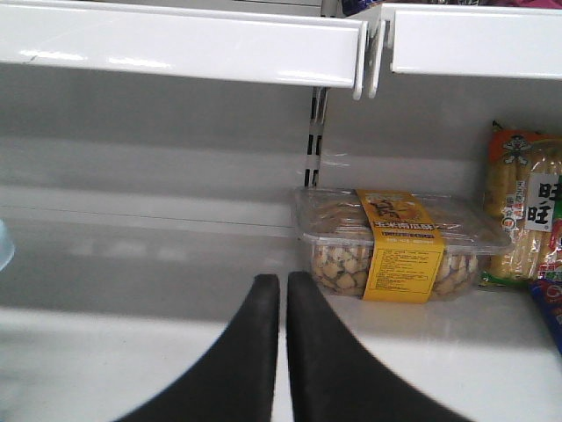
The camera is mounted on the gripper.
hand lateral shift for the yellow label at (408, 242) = right: 13.7 centimeters
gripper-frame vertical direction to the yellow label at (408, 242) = down
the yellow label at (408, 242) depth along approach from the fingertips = 30.4 centimeters
